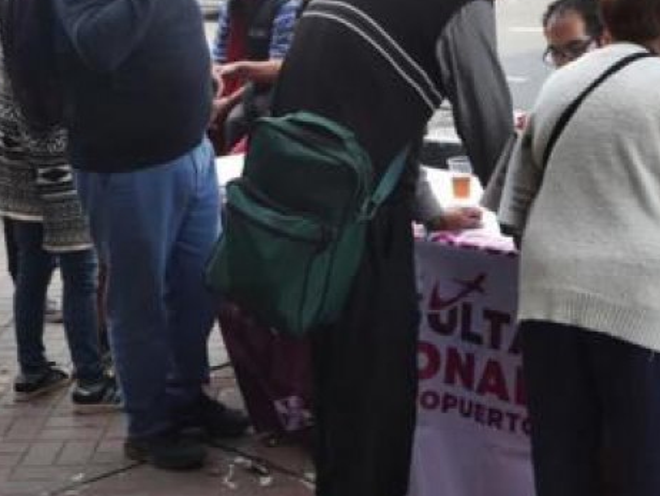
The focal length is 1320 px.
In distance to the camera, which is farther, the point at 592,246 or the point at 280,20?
the point at 280,20

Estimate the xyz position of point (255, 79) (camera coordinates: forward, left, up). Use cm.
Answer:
(512, 29, 66)

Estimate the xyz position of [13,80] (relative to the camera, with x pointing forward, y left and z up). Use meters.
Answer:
(3.85, 0.92, 0.49)

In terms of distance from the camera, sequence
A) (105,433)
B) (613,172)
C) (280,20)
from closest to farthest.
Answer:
(613,172) → (105,433) → (280,20)

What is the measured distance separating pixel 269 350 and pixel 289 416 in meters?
0.21

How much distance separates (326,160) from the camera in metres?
2.97

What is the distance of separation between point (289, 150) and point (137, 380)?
49.1 inches

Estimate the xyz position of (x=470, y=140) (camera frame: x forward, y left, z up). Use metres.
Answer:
(3.02, -0.32, 0.25)

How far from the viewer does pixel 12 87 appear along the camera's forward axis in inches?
161

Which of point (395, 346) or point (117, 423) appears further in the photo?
point (117, 423)

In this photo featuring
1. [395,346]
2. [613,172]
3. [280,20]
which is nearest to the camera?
[613,172]

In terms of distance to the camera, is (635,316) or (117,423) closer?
(635,316)

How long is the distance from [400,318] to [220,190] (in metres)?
1.24

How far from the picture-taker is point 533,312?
2886mm

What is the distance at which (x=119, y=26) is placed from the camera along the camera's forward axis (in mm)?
3511

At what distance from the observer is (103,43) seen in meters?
3.52

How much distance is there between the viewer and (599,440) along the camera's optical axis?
3063mm

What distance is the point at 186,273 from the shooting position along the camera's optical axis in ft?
13.5

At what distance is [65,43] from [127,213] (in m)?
0.51

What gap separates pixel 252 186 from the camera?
10.3ft

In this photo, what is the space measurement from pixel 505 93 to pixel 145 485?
173cm

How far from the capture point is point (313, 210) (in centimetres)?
302

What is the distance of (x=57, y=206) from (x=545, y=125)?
6.68ft
